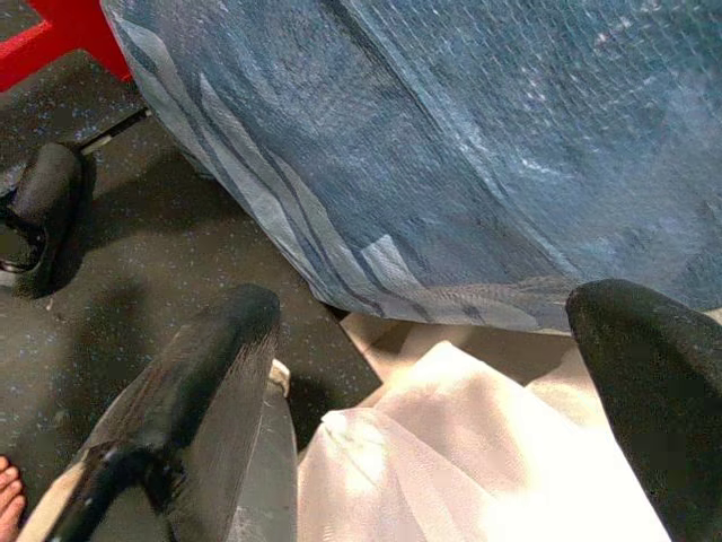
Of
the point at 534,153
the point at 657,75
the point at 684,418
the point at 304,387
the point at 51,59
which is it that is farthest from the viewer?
the point at 304,387

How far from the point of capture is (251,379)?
7.9 centimetres

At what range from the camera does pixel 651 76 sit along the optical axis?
10.0 centimetres

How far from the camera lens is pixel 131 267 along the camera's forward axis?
58.8 centimetres

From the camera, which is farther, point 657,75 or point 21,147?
point 21,147

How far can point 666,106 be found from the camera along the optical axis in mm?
102

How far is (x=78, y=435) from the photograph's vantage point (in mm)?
586

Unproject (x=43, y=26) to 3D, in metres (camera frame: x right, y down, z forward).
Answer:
(-0.308, -0.233, 0.443)

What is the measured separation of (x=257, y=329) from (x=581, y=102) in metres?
0.10

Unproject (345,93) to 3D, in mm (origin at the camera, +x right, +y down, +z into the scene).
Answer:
(-6, -63, 165)

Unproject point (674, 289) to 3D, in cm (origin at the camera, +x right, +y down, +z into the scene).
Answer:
(9.7, 0.7, 14.1)

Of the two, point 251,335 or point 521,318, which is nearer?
point 251,335

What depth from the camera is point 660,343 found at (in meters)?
0.07

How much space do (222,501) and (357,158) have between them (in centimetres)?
14.4

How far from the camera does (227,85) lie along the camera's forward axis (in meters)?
0.22

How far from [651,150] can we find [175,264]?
576mm

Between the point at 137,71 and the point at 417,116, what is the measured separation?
0.843 feet

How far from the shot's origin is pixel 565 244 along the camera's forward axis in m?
0.15

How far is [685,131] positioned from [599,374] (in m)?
0.06

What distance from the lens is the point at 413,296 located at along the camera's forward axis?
270 millimetres

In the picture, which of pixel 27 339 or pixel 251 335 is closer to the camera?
pixel 251 335

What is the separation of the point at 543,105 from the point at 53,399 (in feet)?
2.21

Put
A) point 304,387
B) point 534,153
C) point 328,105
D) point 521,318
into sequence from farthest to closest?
point 304,387
point 521,318
point 328,105
point 534,153
